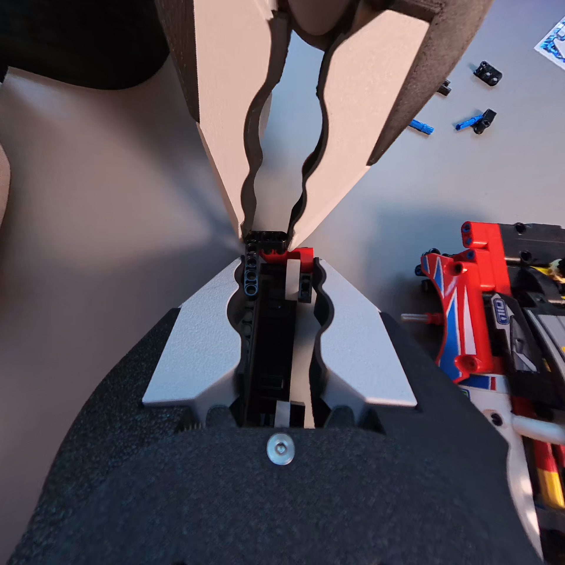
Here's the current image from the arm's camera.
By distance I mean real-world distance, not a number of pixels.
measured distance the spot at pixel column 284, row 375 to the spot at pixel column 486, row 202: 8.2 inches
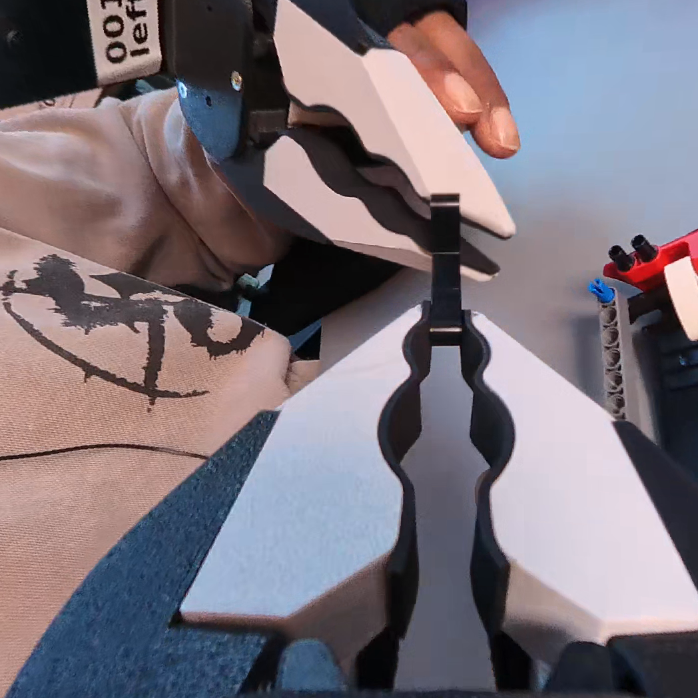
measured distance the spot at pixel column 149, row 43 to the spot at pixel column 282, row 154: 2.8 inches
